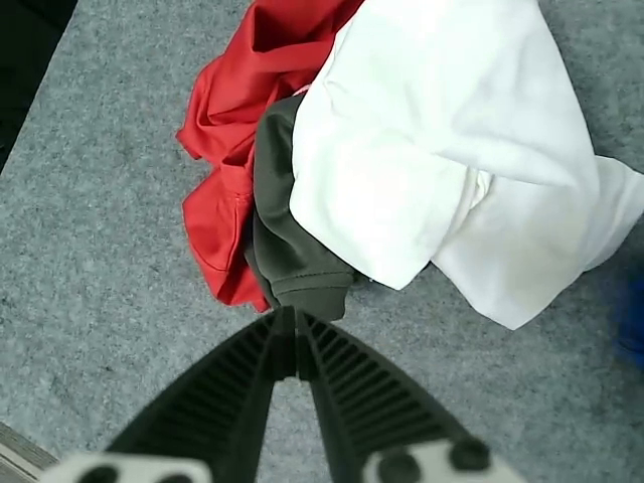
Question: Give the depth of the white shirt at pixel x=443, y=150 relative to the camera.
a: 8 centimeters b: 5 centimeters c: 13 centimeters d: 20 centimeters
Answer: d: 20 centimeters

Question: Range to the dark olive shirt at pixel x=291, y=251?
a: 24 centimeters b: 52 centimeters
Answer: a: 24 centimeters

Question: How do the point at x=525, y=288 and the point at x=426, y=150 compare, which is closer to the camera?
a: the point at x=525, y=288 b: the point at x=426, y=150
Answer: b: the point at x=426, y=150

Question: The point at x=125, y=405: how much farther than the point at x=349, y=87?
a: 8 centimeters b: 14 centimeters
Answer: b: 14 centimeters

Question: Work out which of the point at x=135, y=334 and the point at x=634, y=192 is closer to the camera.
a: the point at x=135, y=334 b: the point at x=634, y=192
Answer: b: the point at x=634, y=192

Question: Kindly provide the distance between the dark olive shirt at pixel x=291, y=251 and the white shirt at pixel x=443, y=150.
a: 9 centimeters b: 20 centimeters
Answer: a: 9 centimeters

Question: If I'm looking through this camera, how far away is the point at x=88, y=319?
a: 34 centimeters b: 58 centimeters
Answer: a: 34 centimeters

